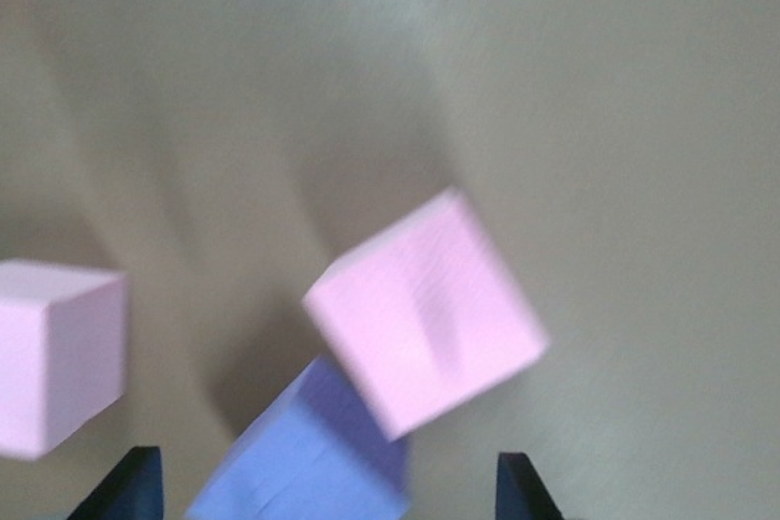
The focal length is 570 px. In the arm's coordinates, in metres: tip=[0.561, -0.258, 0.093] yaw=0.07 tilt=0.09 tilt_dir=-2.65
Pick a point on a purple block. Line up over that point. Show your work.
Purple block: pixel (307, 488)
Spot straight below the gripper: (362, 373)
Error right in the picture ≈ -0.015 m
Error up in the picture ≈ -0.023 m
Picture right, in the arm's axes = (cos(yaw), sin(yaw)) = (cos(0.07), sin(0.07)) = (0.998, 0.070)
Picture up, in the arm's axes = (-sin(yaw), cos(yaw)) = (-0.070, 0.998)
Move = error right × picture right + error up × picture up = -0.015 × (0.998, 0.070) + (-0.023) × (-0.070, 0.998) = (-0.013, -0.024) m
Target = tip + move = (0.561, -0.258) + (-0.013, -0.024) = (0.548, -0.282) m
Distance to move = √((-0.013)² + (-0.024)²) = 0.027 m
Lined up before the move (within 0.02 m)? 0.027 ≥ 0.02, so no
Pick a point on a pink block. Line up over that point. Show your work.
Pink block: pixel (13, 344)
Spot straight below the gripper: (362, 373)
Error right in the picture ≈ -0.123 m
Error up in the picture ≈ 0.030 m
Picture right, in the arm's axes = (cos(yaw), sin(yaw)) = (cos(0.07), sin(0.07)) = (0.998, 0.070)
Picture up, in the arm's axes = (-sin(yaw), cos(yaw)) = (-0.070, 0.998)
Move = error right × picture right + error up × picture up = -0.123 × (0.998, 0.070) + 0.030 × (-0.070, 0.998) = (-0.125, 0.021) m
Target = tip + move = (0.561, -0.258) + (-0.125, 0.021) = (0.436, -0.237) m
Distance to move = √((-0.125)² + 0.021²) = 0.127 m
Lined up before the move (within 0.02 m)? 0.127 ≥ 0.02, so no
